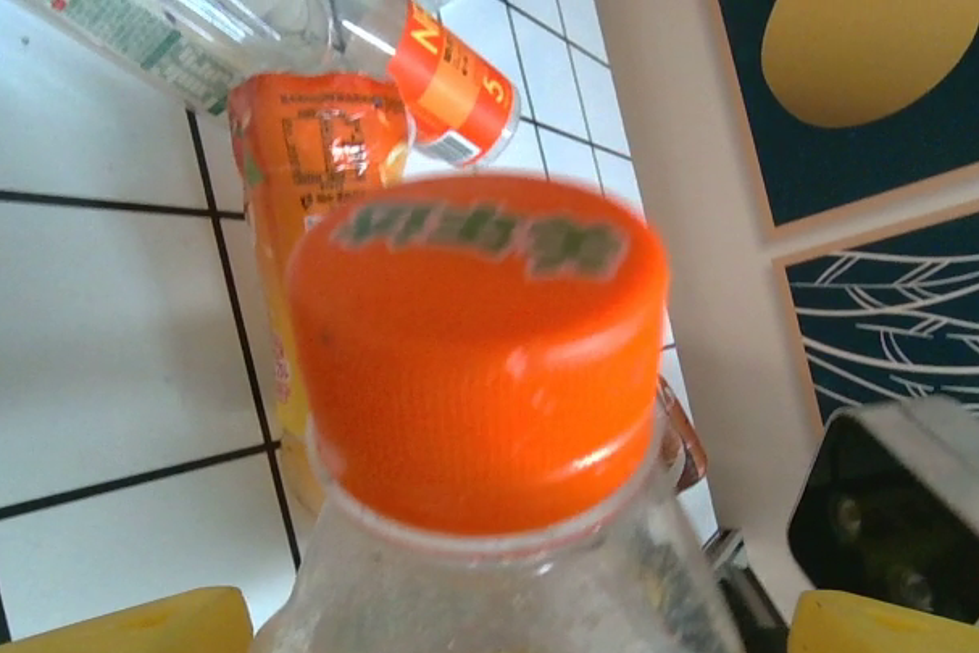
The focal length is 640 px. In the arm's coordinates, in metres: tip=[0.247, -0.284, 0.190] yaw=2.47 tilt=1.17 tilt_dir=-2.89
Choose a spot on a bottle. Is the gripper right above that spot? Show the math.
Bottle: pixel (197, 45)
Where the gripper would land: (37, 623)
Error right in the image ~ -0.010 m (as if seen from straight overhead; perspective puts the point's pixel right of the landing spot)
Error up in the image ~ 0.198 m
Image right, in the arm's axes = (cos(yaw), sin(yaw)) = (cos(2.47), sin(2.47)) = (-0.783, 0.622)
Image up, in the arm's axes = (-sin(yaw), cos(yaw)) = (-0.622, -0.783)
Move = error right * image right + error up * image up = -0.010 * (-0.783, 0.622) + 0.198 * (-0.622, -0.783) = (-0.115, -0.161) m
Goal = tip + move = (0.247, -0.284) + (-0.115, -0.161) = (0.132, -0.445) m
Length of the move = sqrt((-0.115)**2 + (-0.161)**2) = 0.198 m
Lined up (within 0.02 m)? 0.198 >= 0.02, so no
